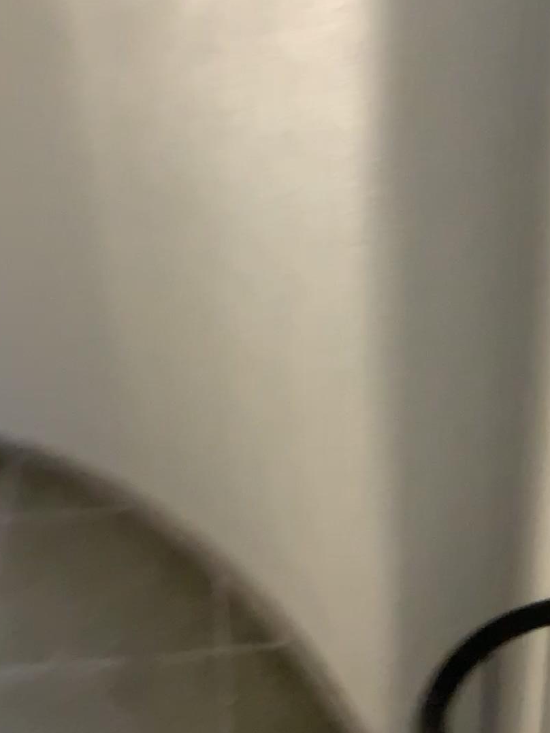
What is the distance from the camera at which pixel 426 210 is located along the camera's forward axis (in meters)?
2.02

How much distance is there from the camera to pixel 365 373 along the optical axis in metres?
2.27

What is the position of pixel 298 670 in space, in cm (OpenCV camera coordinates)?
(6, 82, 304)

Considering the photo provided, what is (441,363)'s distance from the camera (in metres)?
2.17

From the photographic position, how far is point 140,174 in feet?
9.56

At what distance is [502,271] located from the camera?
80.4 inches

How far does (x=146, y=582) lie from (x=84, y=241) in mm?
1064

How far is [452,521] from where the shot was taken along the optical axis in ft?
7.72

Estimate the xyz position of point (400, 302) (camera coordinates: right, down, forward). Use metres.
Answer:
(0.25, -0.13, 2.14)

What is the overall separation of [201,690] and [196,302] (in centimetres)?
104

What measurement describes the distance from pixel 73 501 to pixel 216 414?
3.10 feet

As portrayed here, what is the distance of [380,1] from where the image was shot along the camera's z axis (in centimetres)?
186

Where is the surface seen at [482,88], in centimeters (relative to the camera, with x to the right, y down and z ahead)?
(36, -48, 187)

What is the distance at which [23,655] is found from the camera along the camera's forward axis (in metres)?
3.16

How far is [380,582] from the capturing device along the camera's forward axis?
2.50 meters
